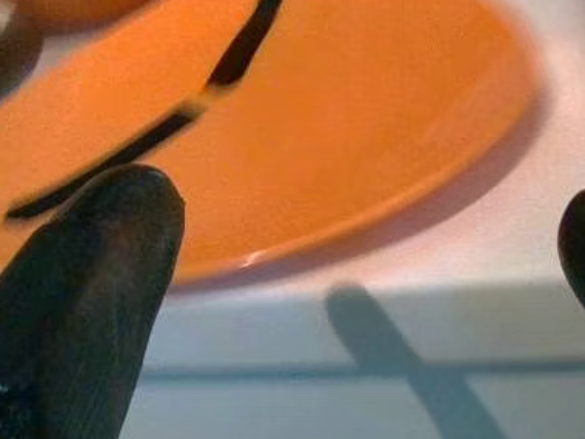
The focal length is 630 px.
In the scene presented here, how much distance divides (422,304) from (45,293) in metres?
0.113

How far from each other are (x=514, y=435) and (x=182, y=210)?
0.177 meters

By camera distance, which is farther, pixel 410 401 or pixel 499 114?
pixel 410 401

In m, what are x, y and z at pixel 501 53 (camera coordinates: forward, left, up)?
(0.197, -0.068, 0.054)

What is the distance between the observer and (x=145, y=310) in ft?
0.289

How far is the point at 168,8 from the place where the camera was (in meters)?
0.320

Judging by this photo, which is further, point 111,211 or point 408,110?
point 408,110

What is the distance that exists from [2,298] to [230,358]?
0.130 metres

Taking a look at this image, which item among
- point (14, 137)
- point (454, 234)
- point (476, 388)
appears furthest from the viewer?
point (14, 137)

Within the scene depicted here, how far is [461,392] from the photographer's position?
0.212 m

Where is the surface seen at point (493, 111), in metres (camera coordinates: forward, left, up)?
(0.178, -0.059, 0.032)

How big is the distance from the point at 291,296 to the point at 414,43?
0.368 ft

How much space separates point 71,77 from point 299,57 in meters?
0.113

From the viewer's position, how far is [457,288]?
6.27 inches

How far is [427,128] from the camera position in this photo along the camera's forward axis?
0.189 m

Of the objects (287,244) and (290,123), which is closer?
(287,244)

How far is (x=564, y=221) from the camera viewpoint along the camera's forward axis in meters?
0.099

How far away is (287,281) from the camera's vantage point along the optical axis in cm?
17.6

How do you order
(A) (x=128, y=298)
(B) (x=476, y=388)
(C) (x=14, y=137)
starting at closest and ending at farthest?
1. (A) (x=128, y=298)
2. (B) (x=476, y=388)
3. (C) (x=14, y=137)

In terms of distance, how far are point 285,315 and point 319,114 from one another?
0.255ft

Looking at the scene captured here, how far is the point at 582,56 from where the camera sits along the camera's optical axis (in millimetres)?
203

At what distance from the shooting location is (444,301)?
0.161m

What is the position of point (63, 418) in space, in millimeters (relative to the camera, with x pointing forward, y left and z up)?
(66, 23, -20)
